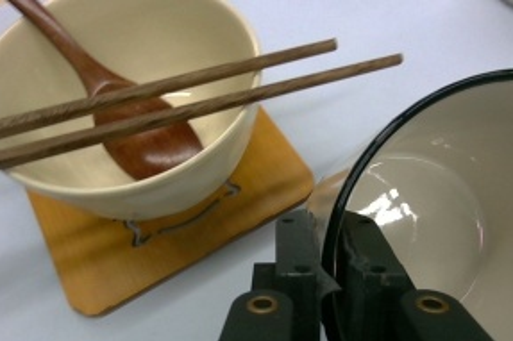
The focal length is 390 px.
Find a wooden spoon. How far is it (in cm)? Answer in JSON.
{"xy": [151, 150], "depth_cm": 18.6}
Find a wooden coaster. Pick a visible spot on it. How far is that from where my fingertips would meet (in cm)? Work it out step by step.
Where the fingertips would meet: pixel (323, 240), depth ≈ 11.4 cm
Wooden coaster: pixel (108, 270), depth ≈ 19.4 cm
Ahead = object depth - fingertip depth = 19.4 - 11.4 = 8.0 cm
Right of the fingertips ≈ -10.1 cm
Down from the fingertips ≈ 2.0 cm
Straight-line distance = √(ahead² + right² + down²) = √(8.0² + (-10.1)² + 2.0²) = 13.0 cm
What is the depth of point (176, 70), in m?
0.218
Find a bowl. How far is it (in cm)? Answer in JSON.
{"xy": [156, 40], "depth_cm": 20.8}
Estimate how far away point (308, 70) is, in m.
0.256
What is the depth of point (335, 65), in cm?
25.7
